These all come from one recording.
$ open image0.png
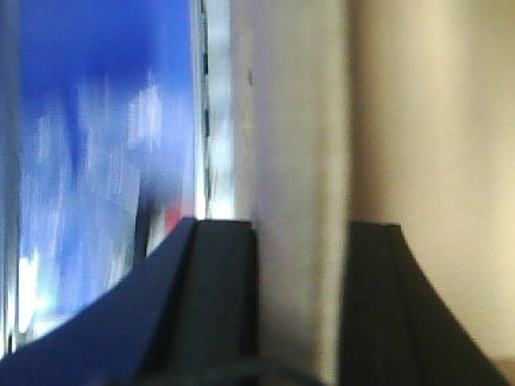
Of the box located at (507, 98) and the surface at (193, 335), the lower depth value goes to the surface at (193, 335).
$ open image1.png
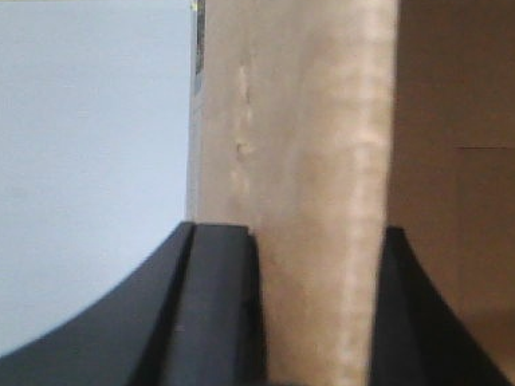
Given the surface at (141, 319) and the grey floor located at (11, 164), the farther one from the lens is the grey floor located at (11, 164).
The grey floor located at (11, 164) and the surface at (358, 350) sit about 1569 mm from each other.
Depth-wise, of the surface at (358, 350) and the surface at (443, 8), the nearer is the surface at (358, 350).
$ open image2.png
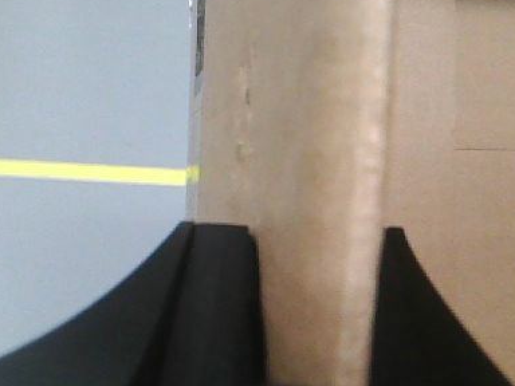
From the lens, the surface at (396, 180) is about 366 mm away.
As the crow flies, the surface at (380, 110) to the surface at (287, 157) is 21 mm.
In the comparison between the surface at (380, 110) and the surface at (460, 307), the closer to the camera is the surface at (380, 110).
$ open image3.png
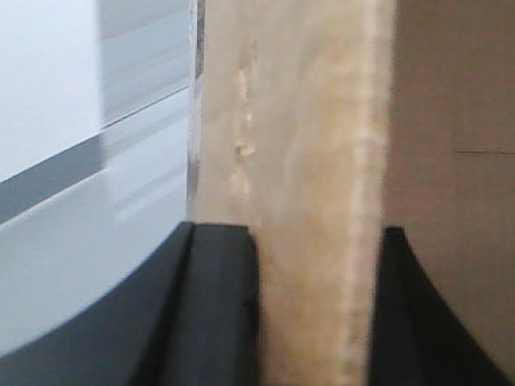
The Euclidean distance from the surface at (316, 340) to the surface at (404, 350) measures 11 mm.
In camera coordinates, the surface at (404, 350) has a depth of 79 mm.
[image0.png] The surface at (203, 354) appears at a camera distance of 84 mm.
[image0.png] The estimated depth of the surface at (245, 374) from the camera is 83 mm.
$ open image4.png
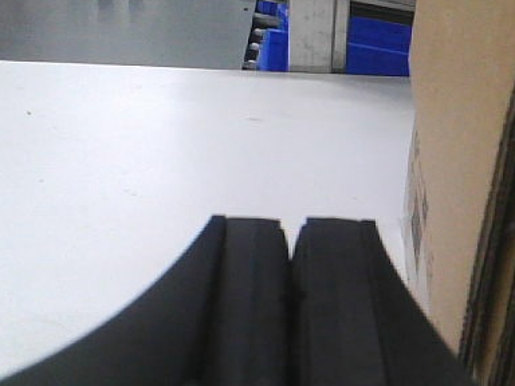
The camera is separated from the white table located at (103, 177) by 507 mm.
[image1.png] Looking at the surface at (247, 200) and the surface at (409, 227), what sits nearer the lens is the surface at (247, 200).
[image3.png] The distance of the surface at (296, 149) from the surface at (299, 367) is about 27 mm.
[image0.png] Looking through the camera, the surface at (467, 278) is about 317 mm away.
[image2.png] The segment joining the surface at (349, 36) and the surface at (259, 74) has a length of 39 mm.
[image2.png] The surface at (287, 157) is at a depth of 99 mm.
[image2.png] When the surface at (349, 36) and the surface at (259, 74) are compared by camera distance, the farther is the surface at (259, 74).
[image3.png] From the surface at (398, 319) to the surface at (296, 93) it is 32 mm.
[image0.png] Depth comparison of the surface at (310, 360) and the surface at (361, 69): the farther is the surface at (361, 69).
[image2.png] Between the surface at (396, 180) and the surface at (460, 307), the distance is 74 mm.
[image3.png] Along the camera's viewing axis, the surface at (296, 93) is 87 mm out.
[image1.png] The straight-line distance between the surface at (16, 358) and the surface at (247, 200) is 55 mm.
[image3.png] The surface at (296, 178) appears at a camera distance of 86 mm.
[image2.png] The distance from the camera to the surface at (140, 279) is 94 mm.
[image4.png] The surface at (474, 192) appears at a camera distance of 171 mm.
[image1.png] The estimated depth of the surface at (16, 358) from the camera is 74 mm.
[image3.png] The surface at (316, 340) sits 77 mm from the camera.
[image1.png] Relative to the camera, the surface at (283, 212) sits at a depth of 96 mm.
